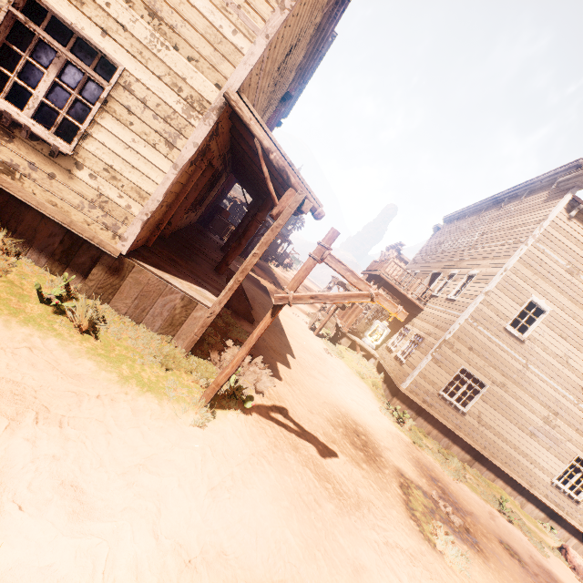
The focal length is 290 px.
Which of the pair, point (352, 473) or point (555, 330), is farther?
point (555, 330)

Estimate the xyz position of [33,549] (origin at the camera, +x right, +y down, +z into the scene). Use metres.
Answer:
(-1.82, 1.82, 2.05)

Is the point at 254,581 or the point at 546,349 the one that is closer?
the point at 254,581

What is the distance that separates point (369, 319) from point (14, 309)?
78.2 ft

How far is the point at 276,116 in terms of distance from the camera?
65.2 feet

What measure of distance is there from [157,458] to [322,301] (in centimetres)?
277

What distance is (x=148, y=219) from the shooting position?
4832 millimetres

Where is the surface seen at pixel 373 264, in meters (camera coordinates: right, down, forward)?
(5.83, -1.90, 20.61)

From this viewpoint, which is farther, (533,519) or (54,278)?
(533,519)

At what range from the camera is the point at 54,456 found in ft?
8.59

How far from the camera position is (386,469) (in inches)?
278

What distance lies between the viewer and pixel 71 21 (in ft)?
13.0

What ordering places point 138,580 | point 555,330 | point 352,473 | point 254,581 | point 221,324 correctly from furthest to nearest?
point 555,330 > point 221,324 > point 352,473 > point 254,581 > point 138,580

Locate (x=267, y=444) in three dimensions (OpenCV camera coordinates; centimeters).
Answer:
(-40, 253, 483)

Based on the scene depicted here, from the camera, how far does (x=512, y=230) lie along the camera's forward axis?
1362 centimetres

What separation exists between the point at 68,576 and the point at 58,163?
4946mm

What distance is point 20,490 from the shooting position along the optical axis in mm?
2279

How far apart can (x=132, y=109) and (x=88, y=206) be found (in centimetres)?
162

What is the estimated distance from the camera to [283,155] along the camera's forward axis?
4961 millimetres

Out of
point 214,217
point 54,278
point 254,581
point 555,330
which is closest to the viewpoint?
point 254,581

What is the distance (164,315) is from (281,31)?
520 centimetres

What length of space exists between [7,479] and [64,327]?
220cm

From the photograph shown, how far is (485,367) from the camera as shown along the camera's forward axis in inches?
484
